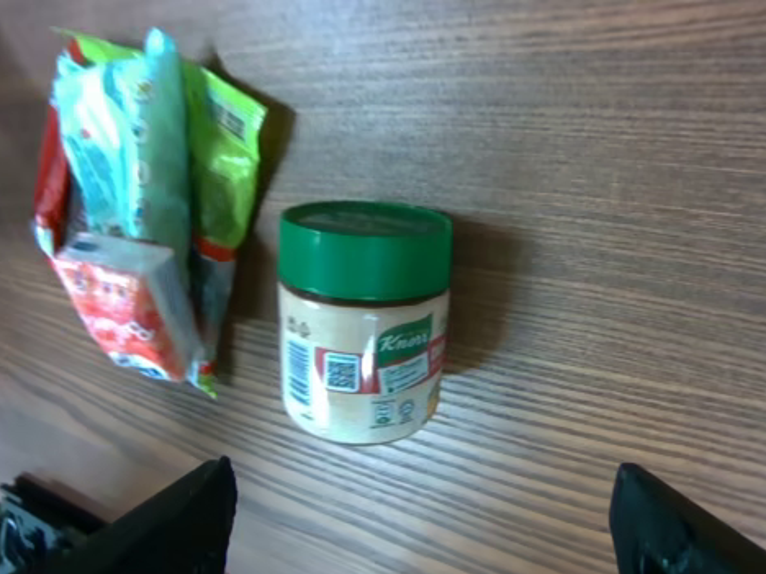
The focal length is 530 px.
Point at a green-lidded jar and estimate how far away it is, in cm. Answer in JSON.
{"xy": [364, 251], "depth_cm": 17.5}
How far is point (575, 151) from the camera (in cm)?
19.4
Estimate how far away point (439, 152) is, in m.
0.219
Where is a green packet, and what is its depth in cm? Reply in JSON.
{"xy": [225, 113], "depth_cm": 25.5}
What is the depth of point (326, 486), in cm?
31.0
